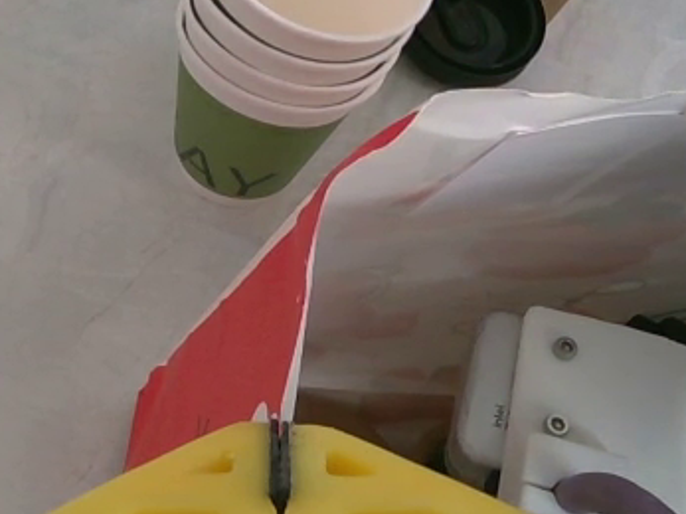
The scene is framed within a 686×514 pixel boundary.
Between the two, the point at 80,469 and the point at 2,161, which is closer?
the point at 80,469

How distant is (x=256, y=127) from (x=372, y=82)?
51 mm

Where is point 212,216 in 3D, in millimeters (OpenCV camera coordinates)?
(-66, -21, 387)

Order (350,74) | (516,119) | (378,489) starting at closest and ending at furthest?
(378,489), (516,119), (350,74)

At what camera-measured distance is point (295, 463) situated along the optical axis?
0.082 m

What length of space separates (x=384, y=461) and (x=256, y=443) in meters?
0.014

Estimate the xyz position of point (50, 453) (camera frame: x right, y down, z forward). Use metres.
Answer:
(-0.122, 0.081, 0.322)

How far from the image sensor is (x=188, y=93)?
321 millimetres

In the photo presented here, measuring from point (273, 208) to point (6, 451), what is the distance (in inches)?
6.63

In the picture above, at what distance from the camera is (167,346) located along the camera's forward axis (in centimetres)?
35.4

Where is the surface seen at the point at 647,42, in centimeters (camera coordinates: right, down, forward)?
(21.4, -15.2, 55.1)

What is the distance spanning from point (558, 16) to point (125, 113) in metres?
0.310

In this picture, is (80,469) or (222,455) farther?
(80,469)

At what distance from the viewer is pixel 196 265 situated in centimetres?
37.4

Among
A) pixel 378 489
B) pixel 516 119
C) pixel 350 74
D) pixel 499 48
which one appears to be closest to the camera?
pixel 378 489

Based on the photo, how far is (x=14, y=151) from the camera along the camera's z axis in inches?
14.34

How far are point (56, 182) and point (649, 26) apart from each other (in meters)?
0.426

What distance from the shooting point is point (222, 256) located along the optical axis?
380 millimetres

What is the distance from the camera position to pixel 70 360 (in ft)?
1.108

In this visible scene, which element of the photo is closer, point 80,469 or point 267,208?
point 80,469

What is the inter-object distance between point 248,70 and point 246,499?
0.223 m

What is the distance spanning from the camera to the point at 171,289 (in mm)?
365

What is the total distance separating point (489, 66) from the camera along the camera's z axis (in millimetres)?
458
